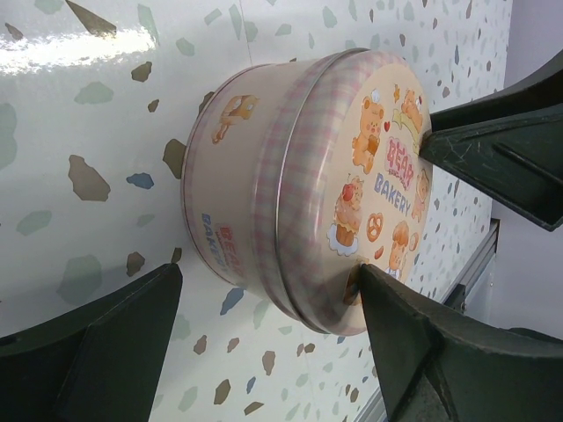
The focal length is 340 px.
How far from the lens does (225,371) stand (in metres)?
0.209

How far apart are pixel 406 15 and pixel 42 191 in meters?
0.294

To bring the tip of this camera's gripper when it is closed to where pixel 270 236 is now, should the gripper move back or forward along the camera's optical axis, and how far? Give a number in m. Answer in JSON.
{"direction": "back", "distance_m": 0.020}

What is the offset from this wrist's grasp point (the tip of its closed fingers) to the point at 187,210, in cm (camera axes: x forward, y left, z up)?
(1.9, 4.0, 2.6)

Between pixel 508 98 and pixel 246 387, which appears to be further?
pixel 246 387

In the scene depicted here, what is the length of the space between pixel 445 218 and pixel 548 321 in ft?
1.423

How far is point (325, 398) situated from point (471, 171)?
0.233 metres

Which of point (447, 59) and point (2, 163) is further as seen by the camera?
point (447, 59)

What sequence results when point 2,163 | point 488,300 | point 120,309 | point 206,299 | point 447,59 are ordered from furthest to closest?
point 488,300 > point 447,59 > point 206,299 > point 2,163 > point 120,309

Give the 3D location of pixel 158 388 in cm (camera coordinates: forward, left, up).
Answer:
(17.6, 6.7, -9.1)

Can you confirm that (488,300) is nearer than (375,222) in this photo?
No

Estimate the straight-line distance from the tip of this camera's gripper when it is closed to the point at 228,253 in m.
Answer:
0.020

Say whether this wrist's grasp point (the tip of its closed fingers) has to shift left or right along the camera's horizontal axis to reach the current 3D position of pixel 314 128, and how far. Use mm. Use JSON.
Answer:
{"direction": "right", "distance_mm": 18}

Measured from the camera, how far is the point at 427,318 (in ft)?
0.283

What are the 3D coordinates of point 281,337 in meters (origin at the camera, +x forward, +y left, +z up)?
(0.243, 0.004, -0.087)

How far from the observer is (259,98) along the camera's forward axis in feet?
0.470

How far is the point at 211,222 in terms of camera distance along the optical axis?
0.153 meters

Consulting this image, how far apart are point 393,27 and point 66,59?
24.2 centimetres

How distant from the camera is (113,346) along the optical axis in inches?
3.54

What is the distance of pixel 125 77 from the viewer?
137 millimetres

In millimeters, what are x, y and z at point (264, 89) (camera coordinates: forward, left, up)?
(146, 10, 53)

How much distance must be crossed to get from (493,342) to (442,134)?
0.137m

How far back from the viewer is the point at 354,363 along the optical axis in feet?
1.098

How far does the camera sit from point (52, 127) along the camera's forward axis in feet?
0.402

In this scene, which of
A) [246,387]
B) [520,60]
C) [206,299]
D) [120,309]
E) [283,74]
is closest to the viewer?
[120,309]

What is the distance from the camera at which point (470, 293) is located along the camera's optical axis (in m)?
0.589

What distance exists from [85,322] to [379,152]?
12.1cm
